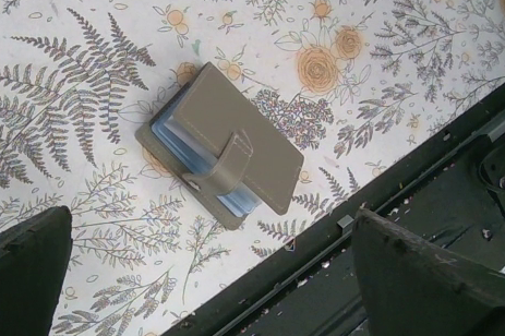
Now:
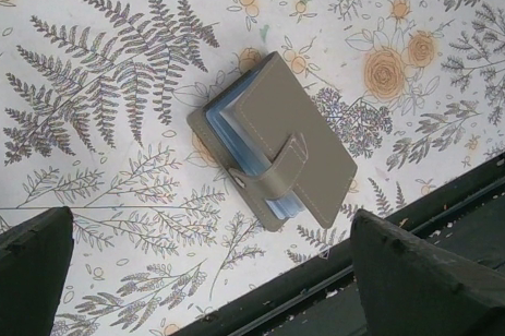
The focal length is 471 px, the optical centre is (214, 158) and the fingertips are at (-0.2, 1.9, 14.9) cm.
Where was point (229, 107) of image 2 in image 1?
[172, 117]
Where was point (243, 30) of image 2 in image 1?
[176, 47]
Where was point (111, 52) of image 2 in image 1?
[55, 84]
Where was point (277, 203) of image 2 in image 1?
[230, 199]
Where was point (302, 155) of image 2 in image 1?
[247, 149]
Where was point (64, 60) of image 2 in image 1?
[11, 97]
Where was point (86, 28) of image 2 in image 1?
[28, 65]
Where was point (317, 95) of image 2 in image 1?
[256, 97]
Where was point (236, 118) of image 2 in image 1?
[179, 125]
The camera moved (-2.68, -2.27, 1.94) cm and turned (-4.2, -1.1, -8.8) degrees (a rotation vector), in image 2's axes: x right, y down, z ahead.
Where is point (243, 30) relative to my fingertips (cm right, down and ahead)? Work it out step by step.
In image 1: (176, 47)
Lens distortion: small
With the camera's turn undone = (176, 47) rotated by (4.2, 1.1, 8.8) degrees = (205, 6)
Disparity in x = 205 - 243 = -38 px
Pixels from centre = 205 - 214 = -9 px
Depth = (focal length × move right - pixels from centre × move ahead) / disparity = (471 × (-2.68) - (-9) × 1.94) / (-38) = (-1262.28 - (-17.46)) / (-38) = -1244.82 / (-38) = 32.8 cm
Right of the camera = (x - centre x) × depth / focal length = (243 - 214) × 32.8 / 471 = 2.0 cm
Down from the camera = (y - centre y) × depth / focal length = (30 - 158) × 32.8 / 471 = -8.9 cm
From the fingertips = (right, down, depth) - fingertips = (2.0, -8.9, 32.8) - (-0.2, 1.9, 14.9) = (2.2, -10.8, 17.9) cm
If I closed now, would that point be between the fingertips? no
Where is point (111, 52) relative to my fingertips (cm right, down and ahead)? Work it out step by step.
In image 1: (55, 84)
Lens distortion: small
With the camera's turn undone = (55, 84) rotated by (4.2, 1.1, 8.8) degrees = (78, 26)
Disparity in x = 78 - 111 = -33 px
Pixels from centre = 78 - 214 = -136 px
Depth = (focal length × move right - pixels from centre × move ahead) / disparity = (471 × (-2.68) - (-136) × 1.94) / (-33) = (-1262.28 - (-263.84)) / (-33) = -998.44 / (-33) = 30.3 cm
Right of the camera = (x - centre x) × depth / focal length = (111 - 214) × 30.3 / 471 = -6.6 cm
Down from the camera = (y - centre y) × depth / focal length = (52 - 158) × 30.3 / 471 = -6.8 cm
From the fingertips = (right, down, depth) - fingertips = (-6.6, -6.8, 30.3) - (-0.2, 1.9, 14.9) = (-6.4, -8.7, 15.4) cm
If I closed now, would that point be between the fingertips? no
